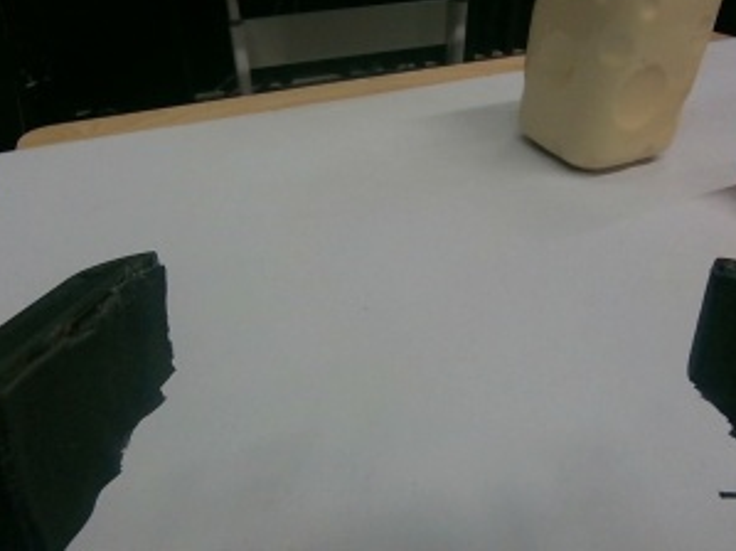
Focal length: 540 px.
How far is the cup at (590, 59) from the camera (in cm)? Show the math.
True size: about 9.8 cm
Opposite edges: (528, 50), (694, 75)
Apparent size = sqrt((694 - 528)^2 + (75 - 50)^2) = 168 px
Distance = focal length * true size / apparent size = 540 * 9.8 / 168 = 31.5 cm
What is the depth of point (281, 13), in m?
1.711
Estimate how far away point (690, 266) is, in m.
0.264
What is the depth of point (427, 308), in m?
0.241
